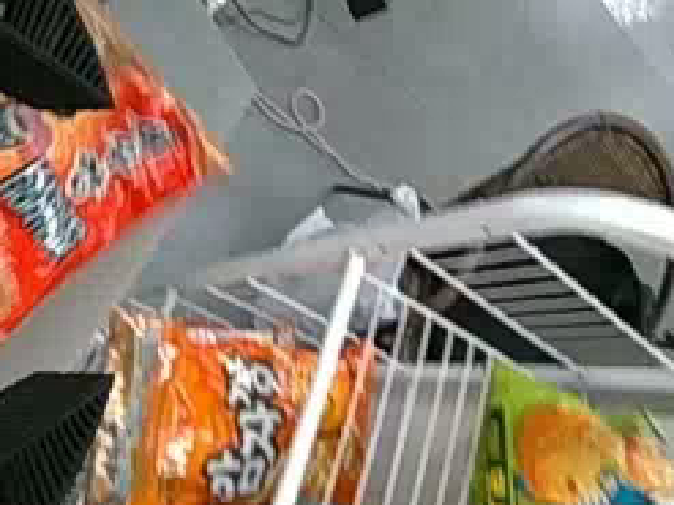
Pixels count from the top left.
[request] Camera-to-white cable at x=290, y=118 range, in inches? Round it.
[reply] 62 inches
